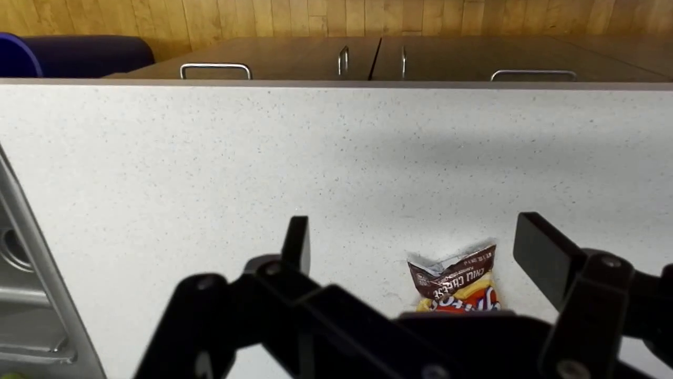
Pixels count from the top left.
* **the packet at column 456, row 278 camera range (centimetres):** 49
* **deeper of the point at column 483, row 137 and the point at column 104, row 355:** point at column 104, row 355
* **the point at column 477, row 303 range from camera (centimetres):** 50
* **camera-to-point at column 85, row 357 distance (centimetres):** 69
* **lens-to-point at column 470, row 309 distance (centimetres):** 50
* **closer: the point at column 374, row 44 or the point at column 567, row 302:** point at column 567, row 302
